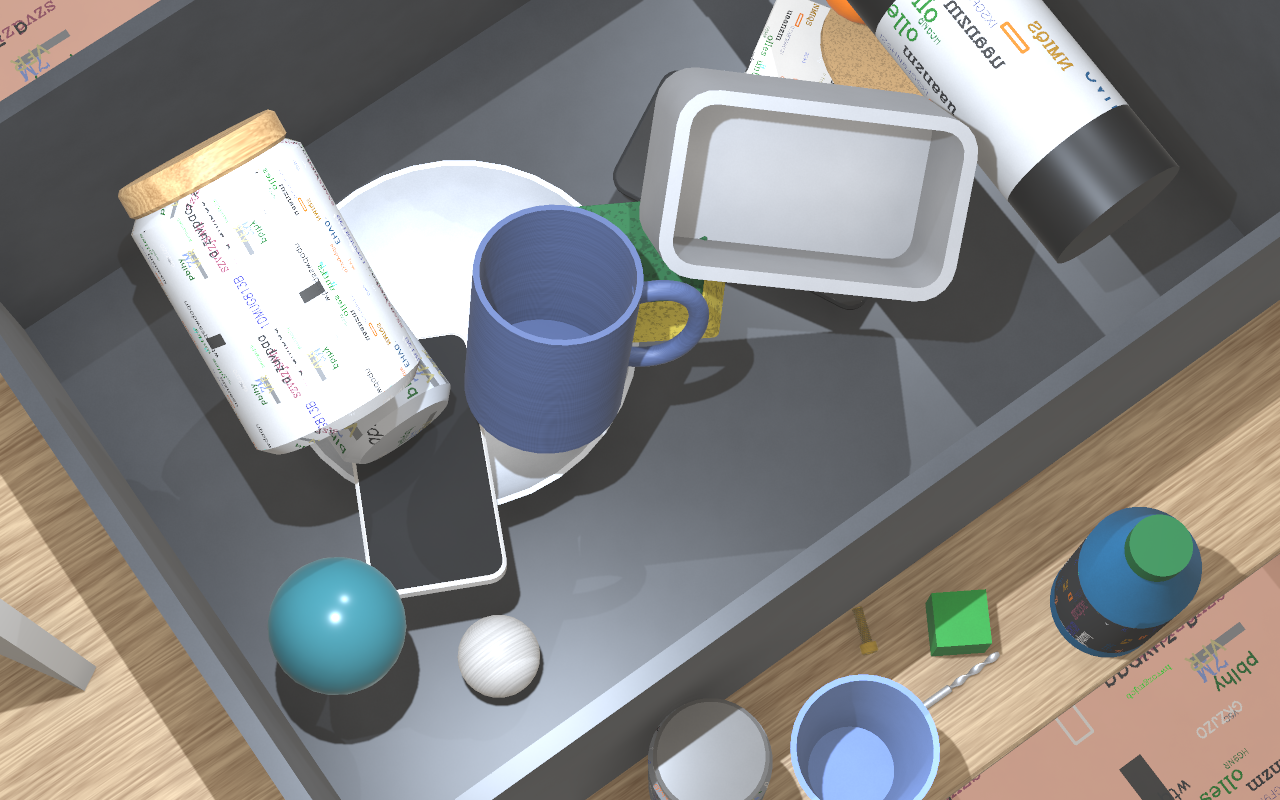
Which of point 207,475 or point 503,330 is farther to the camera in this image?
point 207,475

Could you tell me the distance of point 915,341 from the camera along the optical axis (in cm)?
126.9

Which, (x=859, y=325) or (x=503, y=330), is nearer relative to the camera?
(x=503, y=330)

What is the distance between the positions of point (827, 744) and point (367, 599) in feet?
0.877

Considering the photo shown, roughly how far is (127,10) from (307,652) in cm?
140.7

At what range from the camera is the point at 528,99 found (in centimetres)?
131.0

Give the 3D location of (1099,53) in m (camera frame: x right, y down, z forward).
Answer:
(0.260, -0.196, 1.305)

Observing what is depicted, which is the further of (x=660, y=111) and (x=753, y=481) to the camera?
(x=753, y=481)

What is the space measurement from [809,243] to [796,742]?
249 mm

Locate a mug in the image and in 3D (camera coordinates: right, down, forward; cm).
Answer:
(561, 298), at (-3.9, -5.1, 114.8)

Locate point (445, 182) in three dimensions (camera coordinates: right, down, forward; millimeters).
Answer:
(-105, -117, 1242)

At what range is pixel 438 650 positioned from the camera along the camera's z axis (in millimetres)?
1223

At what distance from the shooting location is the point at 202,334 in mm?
1042

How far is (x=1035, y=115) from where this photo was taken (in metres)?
1.128

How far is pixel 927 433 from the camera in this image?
1.254 meters

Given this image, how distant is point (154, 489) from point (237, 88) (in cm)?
22.4

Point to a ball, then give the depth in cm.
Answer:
[336,625], 108.7 cm

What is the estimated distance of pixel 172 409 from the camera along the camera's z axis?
126.1 centimetres

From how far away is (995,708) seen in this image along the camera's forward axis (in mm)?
1216
